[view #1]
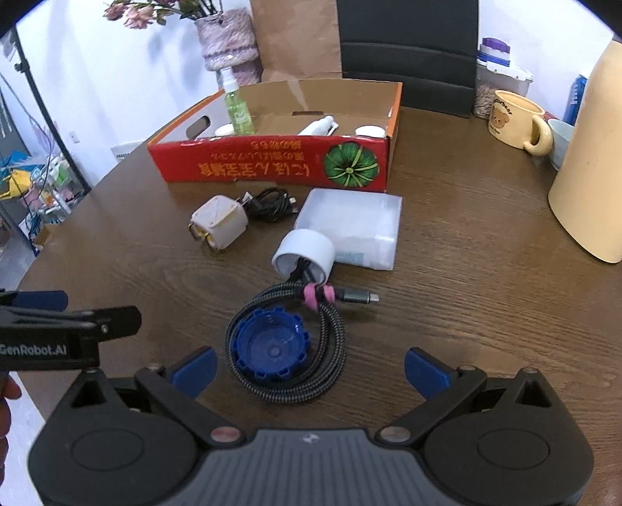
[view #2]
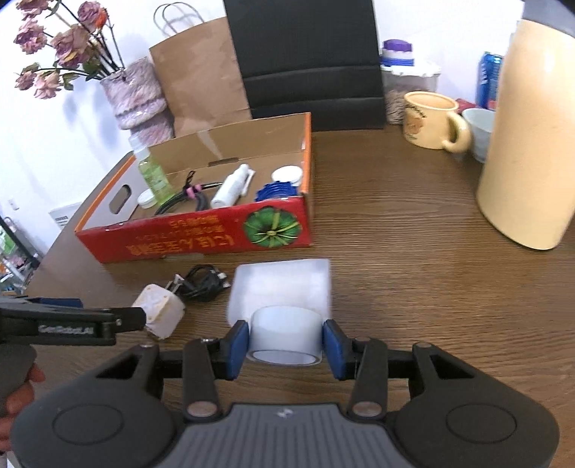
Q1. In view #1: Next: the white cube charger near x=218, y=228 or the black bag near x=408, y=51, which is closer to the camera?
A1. white cube charger

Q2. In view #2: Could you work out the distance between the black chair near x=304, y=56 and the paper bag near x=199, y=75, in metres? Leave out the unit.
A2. 0.236

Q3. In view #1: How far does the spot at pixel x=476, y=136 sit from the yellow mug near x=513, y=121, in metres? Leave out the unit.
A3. 0.075

